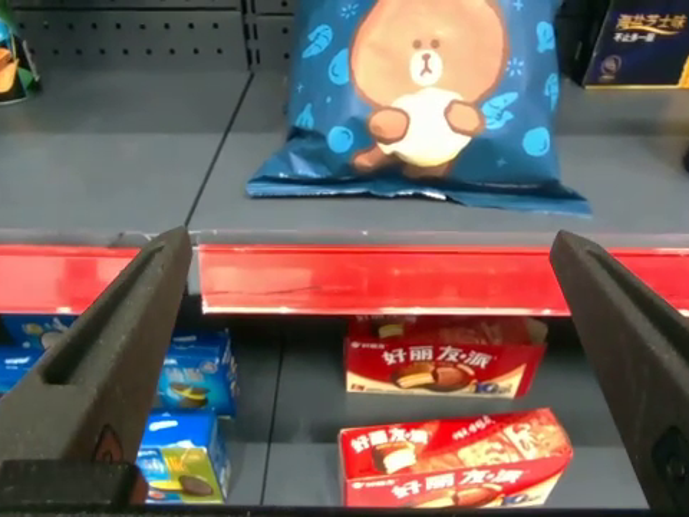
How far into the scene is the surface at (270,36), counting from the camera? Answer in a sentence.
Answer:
The surface at (270,36) appears at a camera distance of 47.5 centimeters.
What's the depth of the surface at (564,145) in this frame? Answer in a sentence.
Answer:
The distance between the lens and the surface at (564,145) is 36.8 centimeters.
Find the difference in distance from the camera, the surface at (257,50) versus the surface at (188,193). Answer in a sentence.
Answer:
The camera's distance to the surface at (257,50) is greater than its distance to the surface at (188,193) by 17.8 centimeters.
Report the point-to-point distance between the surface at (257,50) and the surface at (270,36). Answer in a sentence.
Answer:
The real-world distance between the surface at (257,50) and the surface at (270,36) is approximately 2.1 centimeters.
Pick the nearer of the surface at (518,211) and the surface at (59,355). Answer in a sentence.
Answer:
Looking at the surface at (518,211) and the surface at (59,355), what sits nearer the lens is the surface at (59,355).
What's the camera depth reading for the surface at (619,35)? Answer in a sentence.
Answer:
From where the picture was taken, the surface at (619,35) is about 43.6 centimeters away.
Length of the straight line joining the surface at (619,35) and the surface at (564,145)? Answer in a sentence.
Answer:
As the crow flies, the surface at (619,35) to the surface at (564,145) is 16.1 centimeters.
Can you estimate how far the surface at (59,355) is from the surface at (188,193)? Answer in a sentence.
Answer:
The distance of the surface at (188,193) from the surface at (59,355) is about 24.7 centimeters.
